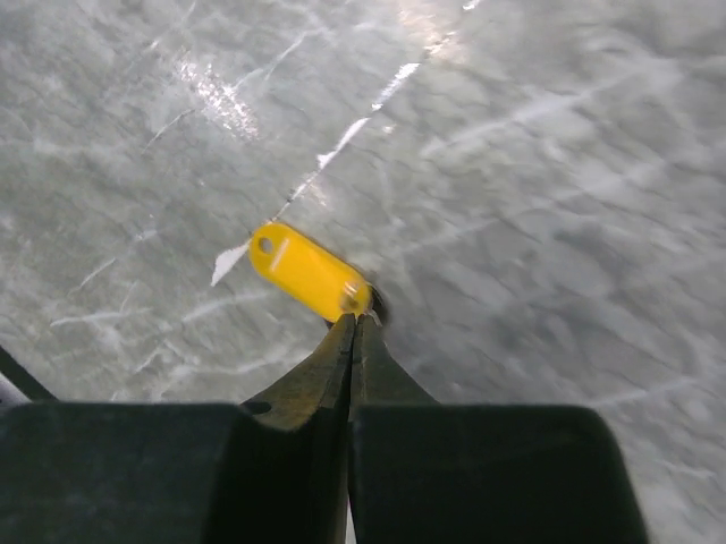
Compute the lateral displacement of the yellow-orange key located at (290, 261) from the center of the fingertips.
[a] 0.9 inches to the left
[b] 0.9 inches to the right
[a]
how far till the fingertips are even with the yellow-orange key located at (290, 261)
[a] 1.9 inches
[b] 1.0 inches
[b]
